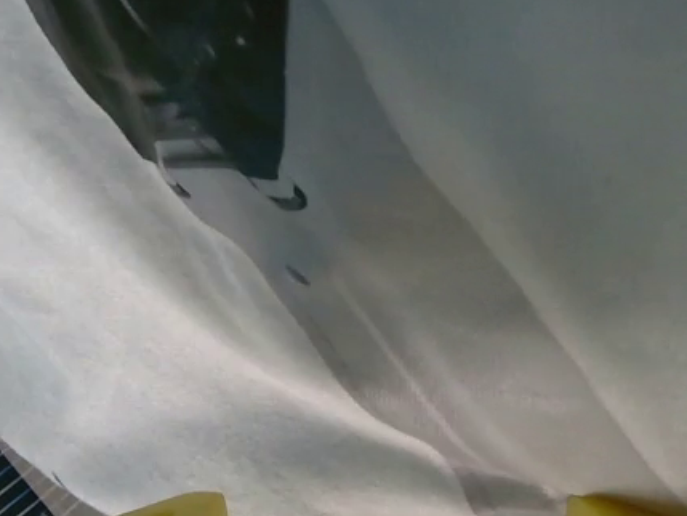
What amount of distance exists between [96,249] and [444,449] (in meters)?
0.076

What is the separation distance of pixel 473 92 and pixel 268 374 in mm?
67

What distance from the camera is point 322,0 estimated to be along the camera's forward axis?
0.071 m

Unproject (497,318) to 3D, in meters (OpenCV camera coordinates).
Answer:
(0.020, 0.008, 0.079)

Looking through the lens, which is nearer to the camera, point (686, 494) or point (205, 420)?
point (686, 494)

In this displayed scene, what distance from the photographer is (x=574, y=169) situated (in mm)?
63

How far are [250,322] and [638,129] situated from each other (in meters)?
0.070

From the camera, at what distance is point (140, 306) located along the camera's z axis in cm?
12.5

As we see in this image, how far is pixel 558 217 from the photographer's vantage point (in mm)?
67

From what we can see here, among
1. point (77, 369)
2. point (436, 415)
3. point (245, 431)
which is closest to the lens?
point (436, 415)

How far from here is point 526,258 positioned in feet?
0.239

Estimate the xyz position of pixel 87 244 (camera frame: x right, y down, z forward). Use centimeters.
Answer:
(-4.9, -0.2, 12.5)

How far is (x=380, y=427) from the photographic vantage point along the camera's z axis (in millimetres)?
103

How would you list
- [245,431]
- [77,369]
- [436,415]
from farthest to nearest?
[77,369] > [245,431] > [436,415]

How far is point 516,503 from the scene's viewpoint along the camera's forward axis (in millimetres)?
92

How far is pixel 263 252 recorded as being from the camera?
0.324 feet

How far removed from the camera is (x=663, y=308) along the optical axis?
0.064m

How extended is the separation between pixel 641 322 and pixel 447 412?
0.033 metres

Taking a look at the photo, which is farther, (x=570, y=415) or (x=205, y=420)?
(x=205, y=420)

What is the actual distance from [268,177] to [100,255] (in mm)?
52

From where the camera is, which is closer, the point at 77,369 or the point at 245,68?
the point at 245,68

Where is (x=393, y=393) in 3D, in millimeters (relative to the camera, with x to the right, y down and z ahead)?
(8, 21, 96)

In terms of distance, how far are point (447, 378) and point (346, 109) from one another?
0.127 ft
